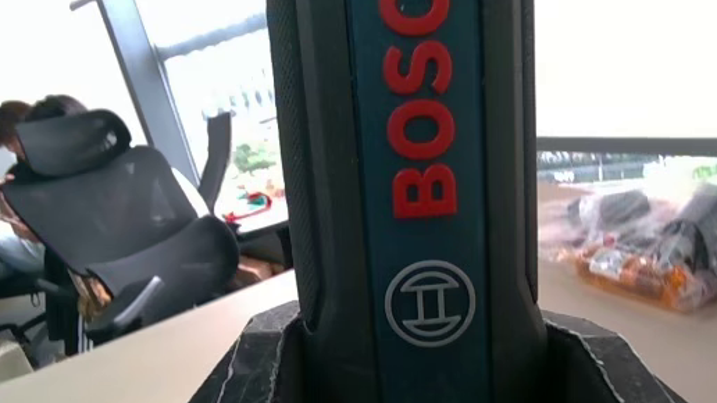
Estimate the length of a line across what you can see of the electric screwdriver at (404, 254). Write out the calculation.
Actual size ≈ 3.2 cm
Opposite edges: (294, 258), (533, 250)
Apparent size = √((533 − 294)² + (258 − 250)²) = 239 px
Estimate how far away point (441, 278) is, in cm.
6.9
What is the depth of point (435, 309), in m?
0.070
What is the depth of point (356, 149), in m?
0.066
